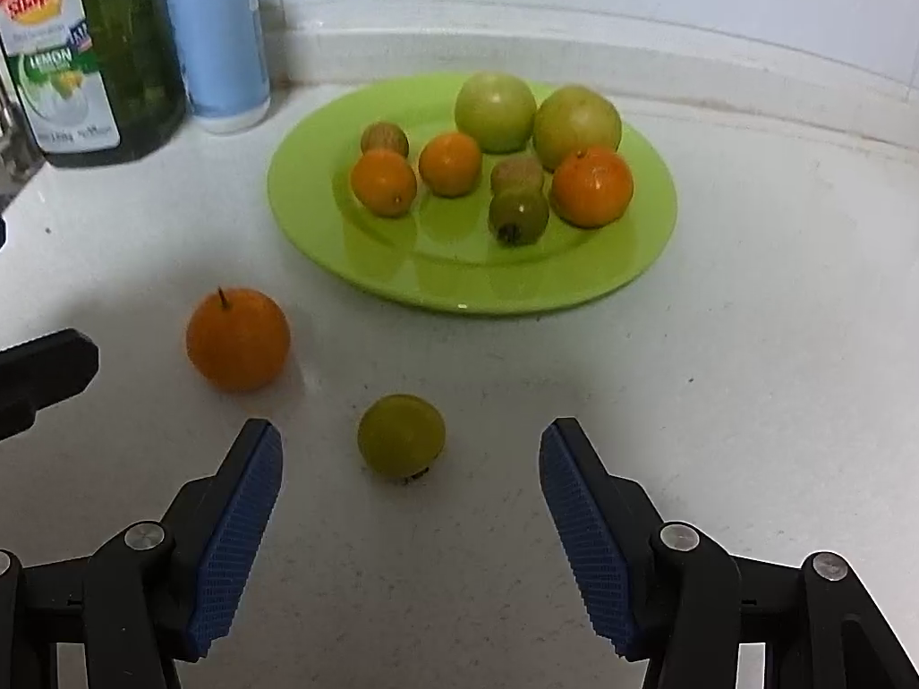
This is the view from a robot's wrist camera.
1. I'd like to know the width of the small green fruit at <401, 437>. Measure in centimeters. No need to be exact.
Approx. 3 centimeters.
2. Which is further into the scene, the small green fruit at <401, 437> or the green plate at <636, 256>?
The green plate.
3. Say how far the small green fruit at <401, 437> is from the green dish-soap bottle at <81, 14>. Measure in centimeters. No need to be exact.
Approx. 30 centimeters.
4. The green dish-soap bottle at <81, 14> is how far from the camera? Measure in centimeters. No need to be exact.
Approx. 26 centimeters.
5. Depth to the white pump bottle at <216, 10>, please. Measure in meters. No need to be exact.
Approx. 0.30 meters.
